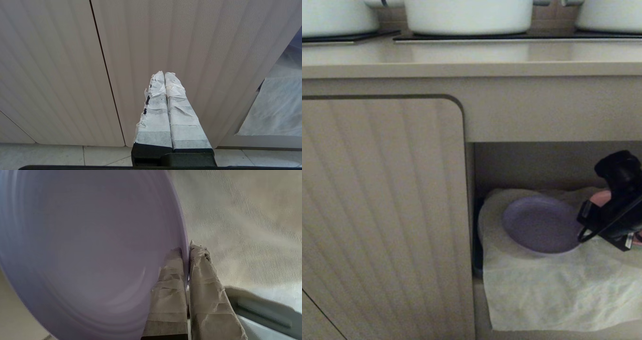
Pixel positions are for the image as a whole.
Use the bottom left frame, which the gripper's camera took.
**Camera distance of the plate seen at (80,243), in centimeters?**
22.0 centimeters

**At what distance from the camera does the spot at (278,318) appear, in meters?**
0.428 meters

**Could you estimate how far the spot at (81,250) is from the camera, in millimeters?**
222 millimeters

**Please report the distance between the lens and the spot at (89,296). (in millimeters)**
224 millimeters

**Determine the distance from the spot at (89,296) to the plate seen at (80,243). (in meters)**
0.055 meters

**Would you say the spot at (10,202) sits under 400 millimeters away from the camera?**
Yes

